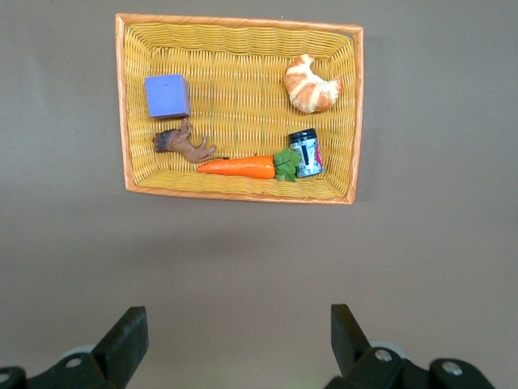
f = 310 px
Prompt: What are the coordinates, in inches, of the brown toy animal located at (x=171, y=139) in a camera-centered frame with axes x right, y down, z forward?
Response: (-6.1, -3.9, 21.7)

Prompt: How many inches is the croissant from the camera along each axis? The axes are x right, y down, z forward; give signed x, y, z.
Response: (3.3, -6.7, 20.4)

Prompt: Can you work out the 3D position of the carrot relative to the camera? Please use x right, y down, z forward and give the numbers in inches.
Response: (-0.2, -2.0, 21.9)

